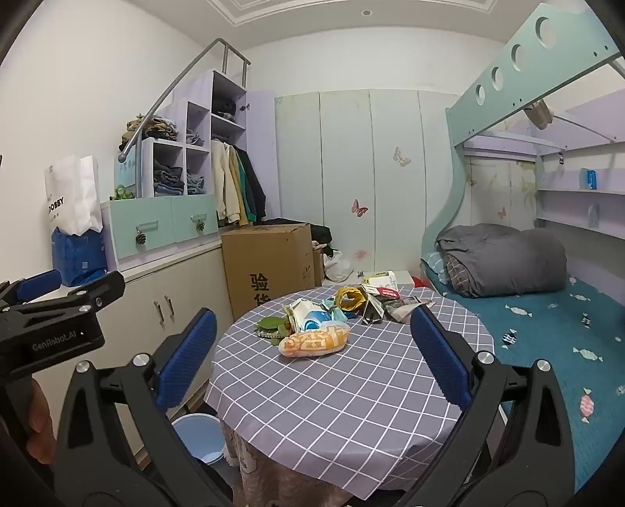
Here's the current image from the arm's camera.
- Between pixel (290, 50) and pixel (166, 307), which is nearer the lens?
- Pixel (166, 307).
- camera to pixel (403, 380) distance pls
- 30.2cm.
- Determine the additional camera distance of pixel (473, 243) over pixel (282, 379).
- 91.2cm.
